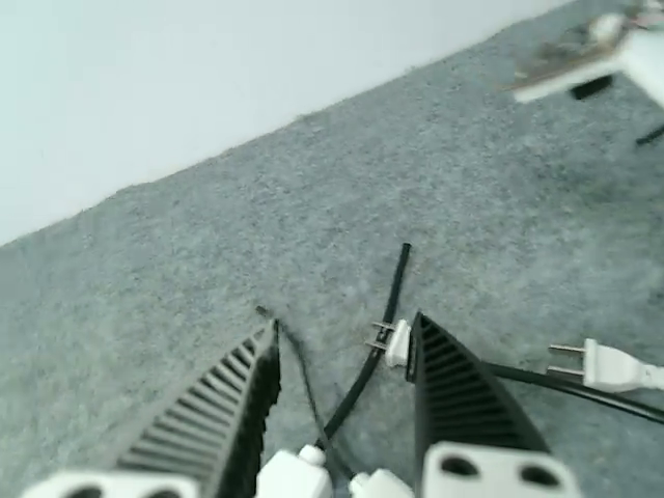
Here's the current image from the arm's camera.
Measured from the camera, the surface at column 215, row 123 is 0.43 m away.
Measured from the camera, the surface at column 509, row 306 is 0.25 m away.
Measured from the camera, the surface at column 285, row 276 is 0.31 m away.
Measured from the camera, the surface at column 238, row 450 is 0.09 m away.
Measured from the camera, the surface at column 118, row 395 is 0.28 m away.
